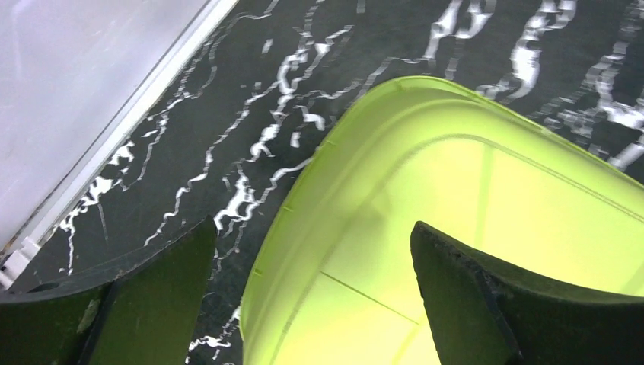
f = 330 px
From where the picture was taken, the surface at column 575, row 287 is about 8 centimeters away.
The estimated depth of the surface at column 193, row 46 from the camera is 24 centimeters.
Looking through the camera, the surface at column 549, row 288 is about 7 centimeters away.
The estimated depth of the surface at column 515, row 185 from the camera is 16 centimeters.
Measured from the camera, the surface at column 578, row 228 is 17 centimeters away.
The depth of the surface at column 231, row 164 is 25 centimeters.
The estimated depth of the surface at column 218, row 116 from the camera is 25 centimeters.
